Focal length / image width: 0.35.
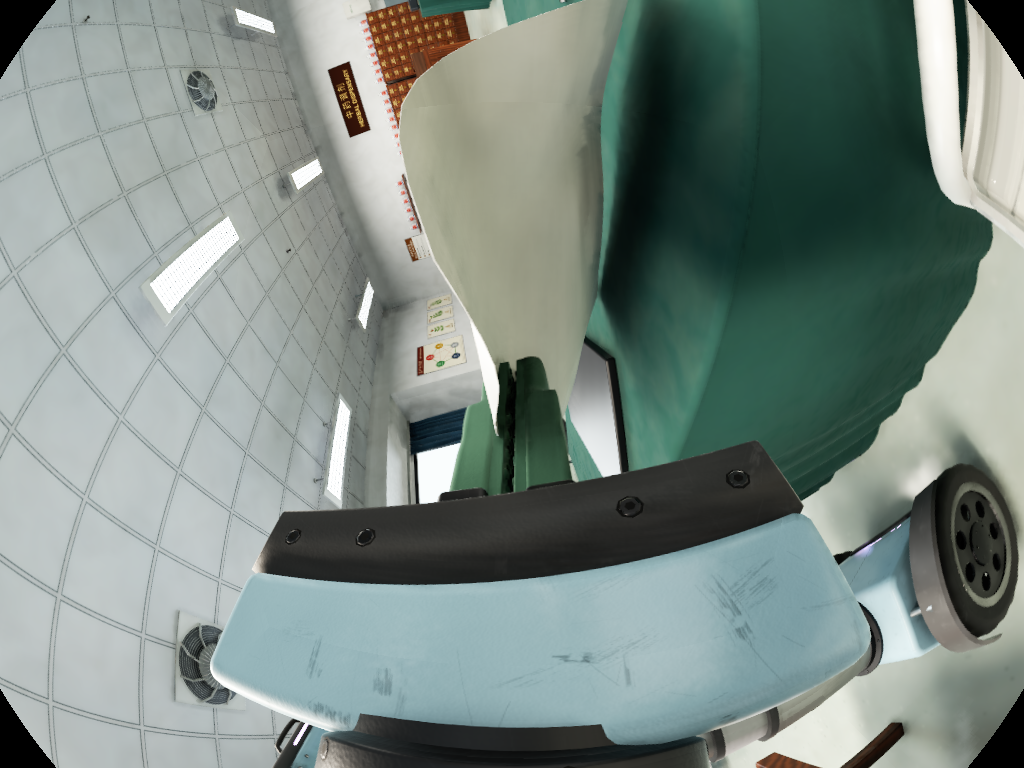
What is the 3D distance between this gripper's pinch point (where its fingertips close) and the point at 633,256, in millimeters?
165

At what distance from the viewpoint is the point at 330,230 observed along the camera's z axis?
5.571m

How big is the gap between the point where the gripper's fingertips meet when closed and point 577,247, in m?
0.097

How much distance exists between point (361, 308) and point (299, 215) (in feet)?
6.428

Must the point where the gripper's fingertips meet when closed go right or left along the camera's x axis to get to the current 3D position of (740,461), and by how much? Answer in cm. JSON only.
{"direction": "right", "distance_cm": 4.0}

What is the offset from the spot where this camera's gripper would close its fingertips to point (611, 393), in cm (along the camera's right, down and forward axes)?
(10.7, 1.2, 23.3)

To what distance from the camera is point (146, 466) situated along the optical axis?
141.7 centimetres

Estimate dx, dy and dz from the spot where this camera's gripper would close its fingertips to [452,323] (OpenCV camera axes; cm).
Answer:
(-119.3, -120.9, 690.2)

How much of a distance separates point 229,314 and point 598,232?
146.24 inches

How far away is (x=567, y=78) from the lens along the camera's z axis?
0.099 m

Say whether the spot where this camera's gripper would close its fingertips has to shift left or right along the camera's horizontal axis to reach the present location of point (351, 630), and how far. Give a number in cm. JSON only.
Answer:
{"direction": "left", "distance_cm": 2.8}

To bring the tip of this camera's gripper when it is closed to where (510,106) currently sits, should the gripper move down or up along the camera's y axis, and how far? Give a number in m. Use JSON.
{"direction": "up", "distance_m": 0.081}

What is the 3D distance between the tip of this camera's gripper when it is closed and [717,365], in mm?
132

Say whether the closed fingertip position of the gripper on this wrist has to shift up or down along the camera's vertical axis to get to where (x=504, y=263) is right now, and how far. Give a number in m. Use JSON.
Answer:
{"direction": "up", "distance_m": 0.046}

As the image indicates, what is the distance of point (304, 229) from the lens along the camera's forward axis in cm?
452.7

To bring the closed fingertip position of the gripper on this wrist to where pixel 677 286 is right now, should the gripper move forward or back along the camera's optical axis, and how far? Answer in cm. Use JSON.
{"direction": "forward", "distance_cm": 5.0}

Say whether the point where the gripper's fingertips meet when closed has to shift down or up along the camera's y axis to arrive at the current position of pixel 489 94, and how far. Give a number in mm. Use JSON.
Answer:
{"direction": "up", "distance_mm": 76}

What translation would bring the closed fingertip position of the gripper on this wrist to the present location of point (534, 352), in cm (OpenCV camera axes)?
(1.0, -1.6, 4.9)

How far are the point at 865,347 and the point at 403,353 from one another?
694.9cm

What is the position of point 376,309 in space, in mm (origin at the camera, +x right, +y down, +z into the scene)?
(-3021, -1661, 7508)
